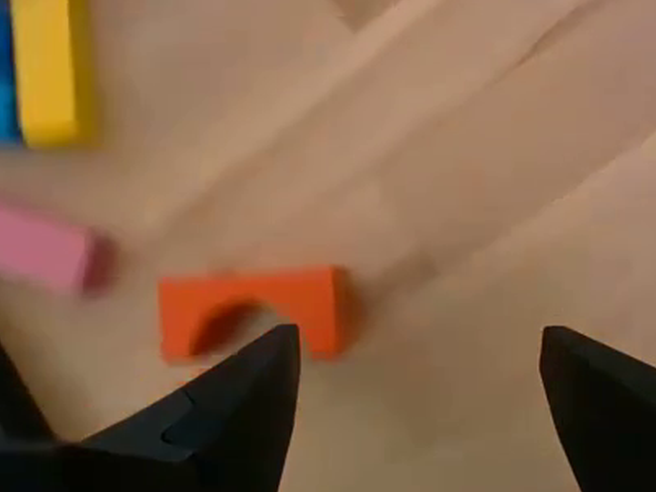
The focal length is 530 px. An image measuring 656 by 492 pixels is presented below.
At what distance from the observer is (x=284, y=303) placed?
170mm

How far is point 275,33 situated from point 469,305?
127 millimetres

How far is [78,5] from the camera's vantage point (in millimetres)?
217

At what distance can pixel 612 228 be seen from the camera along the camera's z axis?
178 millimetres

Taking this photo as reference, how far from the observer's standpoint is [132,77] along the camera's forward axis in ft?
0.716

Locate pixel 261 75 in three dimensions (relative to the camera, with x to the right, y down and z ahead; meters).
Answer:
(-0.025, -0.066, 0.207)

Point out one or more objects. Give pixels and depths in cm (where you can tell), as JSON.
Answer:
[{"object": "yellow bar", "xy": [49, 54], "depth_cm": 20.9}, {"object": "orange arch block", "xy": [248, 310]}, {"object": "pink bar", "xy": [5, 237], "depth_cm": 20.8}]

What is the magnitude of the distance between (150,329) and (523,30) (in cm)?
18.1

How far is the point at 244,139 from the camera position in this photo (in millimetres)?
207

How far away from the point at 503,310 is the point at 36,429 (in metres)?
0.187

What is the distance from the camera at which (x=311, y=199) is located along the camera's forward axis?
0.201 m

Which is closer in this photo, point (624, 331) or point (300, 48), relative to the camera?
point (624, 331)

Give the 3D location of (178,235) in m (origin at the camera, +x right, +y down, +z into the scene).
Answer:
(-0.058, -0.004, 0.211)

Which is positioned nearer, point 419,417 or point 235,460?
point 235,460

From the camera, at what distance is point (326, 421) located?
0.196 metres

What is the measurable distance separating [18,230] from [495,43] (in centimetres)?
19.2

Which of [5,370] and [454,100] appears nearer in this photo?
[454,100]

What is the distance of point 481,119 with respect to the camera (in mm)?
190
